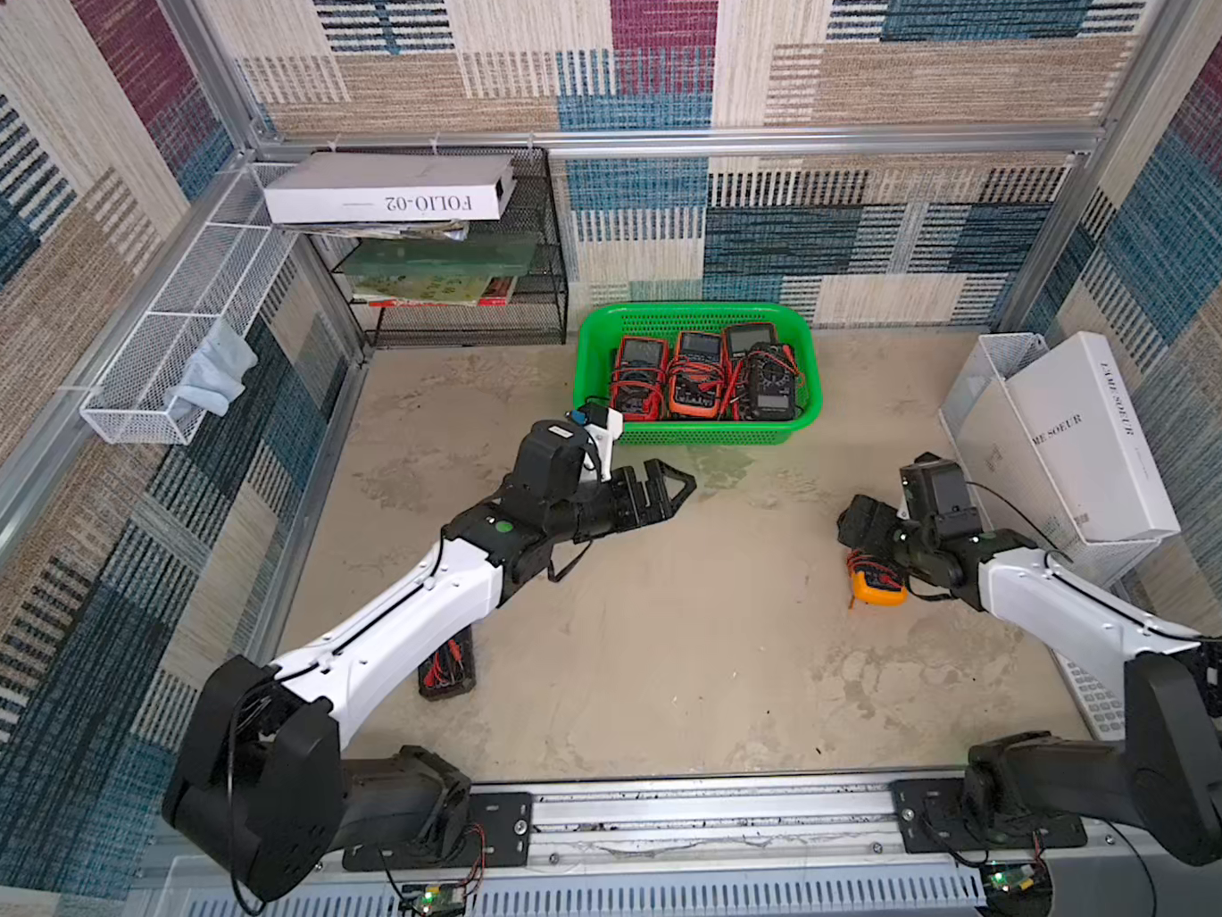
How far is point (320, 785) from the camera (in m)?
0.418
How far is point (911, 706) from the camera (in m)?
0.835
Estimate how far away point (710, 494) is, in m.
1.030
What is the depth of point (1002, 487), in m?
0.830
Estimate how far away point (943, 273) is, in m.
1.187
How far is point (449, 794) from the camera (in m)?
0.644
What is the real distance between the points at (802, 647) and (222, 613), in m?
0.755
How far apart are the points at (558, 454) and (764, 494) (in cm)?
47.7
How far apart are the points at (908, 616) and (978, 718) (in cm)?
13.9
